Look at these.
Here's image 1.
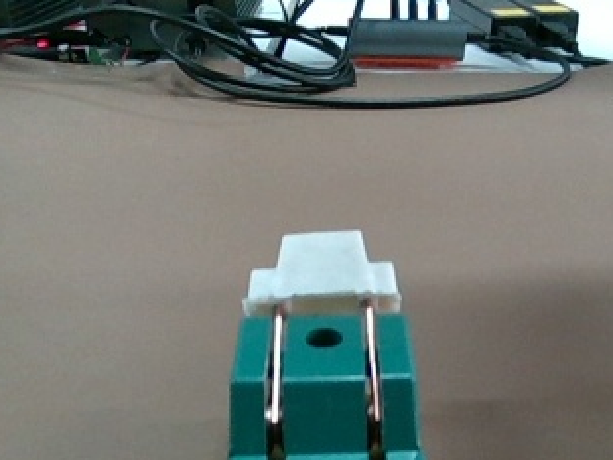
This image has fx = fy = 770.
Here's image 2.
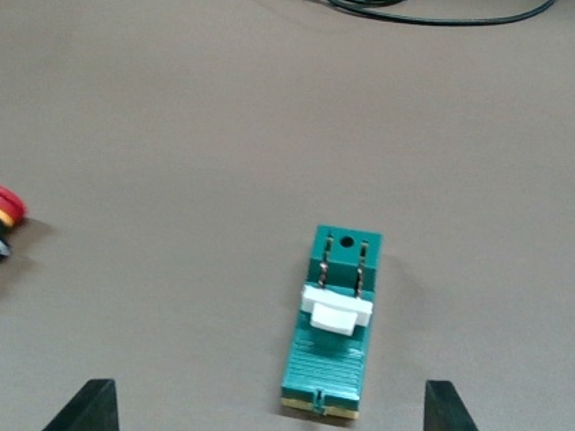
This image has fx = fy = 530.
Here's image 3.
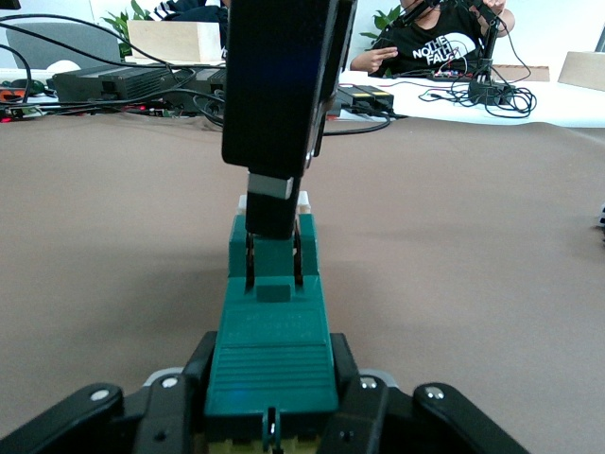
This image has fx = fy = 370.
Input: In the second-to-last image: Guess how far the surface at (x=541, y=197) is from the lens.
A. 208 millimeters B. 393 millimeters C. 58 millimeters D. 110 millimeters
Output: B
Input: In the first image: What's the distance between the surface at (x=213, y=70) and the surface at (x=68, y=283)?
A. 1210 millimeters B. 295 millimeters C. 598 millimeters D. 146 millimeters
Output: B
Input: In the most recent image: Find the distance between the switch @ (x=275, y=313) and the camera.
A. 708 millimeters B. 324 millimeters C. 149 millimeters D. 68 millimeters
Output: C
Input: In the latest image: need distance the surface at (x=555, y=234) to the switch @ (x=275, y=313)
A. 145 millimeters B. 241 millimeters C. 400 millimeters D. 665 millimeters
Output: B
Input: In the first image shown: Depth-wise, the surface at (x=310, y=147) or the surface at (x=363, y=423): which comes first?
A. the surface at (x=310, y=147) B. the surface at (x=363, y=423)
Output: B
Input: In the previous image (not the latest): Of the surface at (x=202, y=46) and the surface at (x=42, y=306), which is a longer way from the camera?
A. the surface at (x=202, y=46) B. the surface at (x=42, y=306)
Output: A
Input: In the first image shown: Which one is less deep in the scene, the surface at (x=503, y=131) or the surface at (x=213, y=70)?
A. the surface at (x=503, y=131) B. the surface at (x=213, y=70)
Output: A
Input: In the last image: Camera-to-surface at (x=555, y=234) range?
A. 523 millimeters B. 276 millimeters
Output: B
